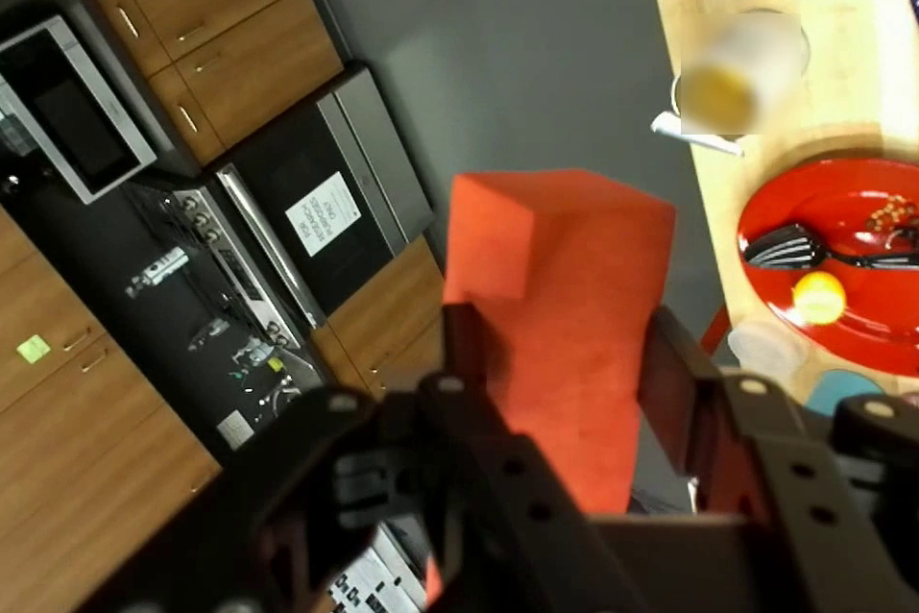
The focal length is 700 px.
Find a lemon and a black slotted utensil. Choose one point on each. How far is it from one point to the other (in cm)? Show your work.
Lemon: at (818, 297), depth ≈ 70.2 cm
Black slotted utensil: at (783, 248), depth ≈ 69.9 cm
Gap in the image plane ≈ 6.1 cm
Depth gap = 70.2 − 69.9 = 0.3 cm
Straight-line distance = √(gap in the image plane² + depth gap²) = √(6.1² + 0.3²) = 6.1 cm
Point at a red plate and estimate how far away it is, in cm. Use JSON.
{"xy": [904, 317], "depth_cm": 68.3}
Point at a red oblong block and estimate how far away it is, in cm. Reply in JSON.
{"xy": [577, 234], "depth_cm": 14.8}
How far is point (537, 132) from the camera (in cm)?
243.4
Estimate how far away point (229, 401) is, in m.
3.26
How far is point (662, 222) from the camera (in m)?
0.15
